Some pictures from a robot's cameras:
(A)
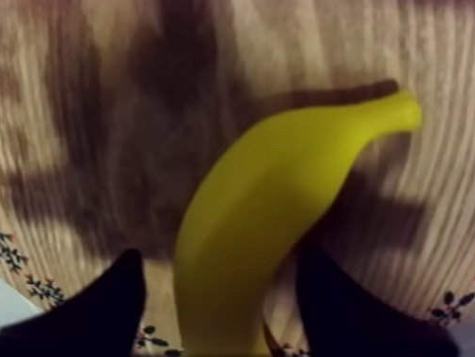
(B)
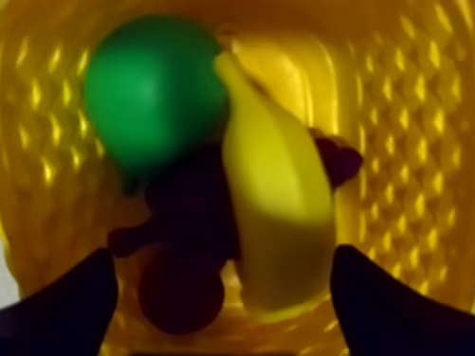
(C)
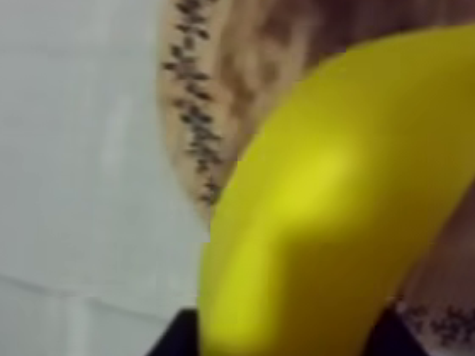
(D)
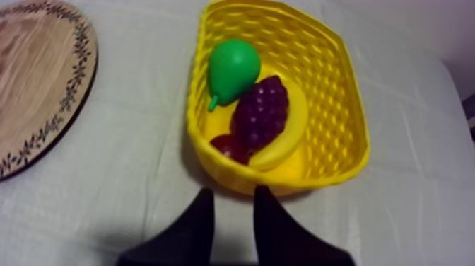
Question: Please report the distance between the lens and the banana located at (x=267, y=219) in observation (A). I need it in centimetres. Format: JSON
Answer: {"value_cm": 9.6}

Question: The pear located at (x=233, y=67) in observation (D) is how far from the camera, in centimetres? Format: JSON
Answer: {"value_cm": 30.6}

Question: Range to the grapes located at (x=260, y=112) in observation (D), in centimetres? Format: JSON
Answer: {"value_cm": 29.0}

